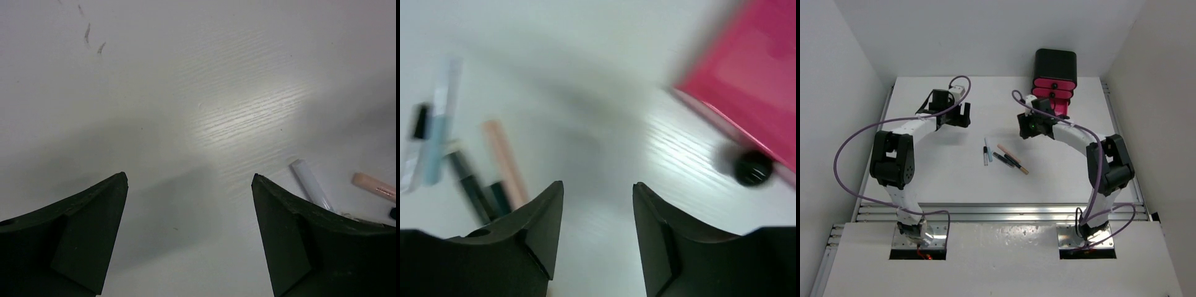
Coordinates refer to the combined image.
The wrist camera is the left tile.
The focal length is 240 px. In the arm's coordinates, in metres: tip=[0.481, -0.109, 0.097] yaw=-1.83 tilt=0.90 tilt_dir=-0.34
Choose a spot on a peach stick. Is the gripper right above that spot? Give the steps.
Peach stick: at (373, 186)
Going straight down, the gripper lands at: (185, 170)
Error right in the image ~ 0.196 m
Error up in the image ~ -0.020 m
Image right, in the arm's axes = (cos(yaw), sin(yaw)) = (cos(-1.83), sin(-1.83)) = (-0.256, -0.967)
Image up, in the arm's axes = (-sin(yaw), cos(yaw)) = (0.967, -0.256)
Move = error right * image right + error up * image up = 0.196 * (-0.256, -0.967) + (-0.020) * (0.967, -0.256) = (-0.070, -0.184) m
New position = tip + move = (0.481, -0.109) + (-0.070, -0.184) = (0.411, -0.293) m
Length of the move = sqrt((-0.070)**2 + (-0.184)**2) = 0.197 m
Lined up (within 0.02 m)? 0.197 >= 0.02, so no
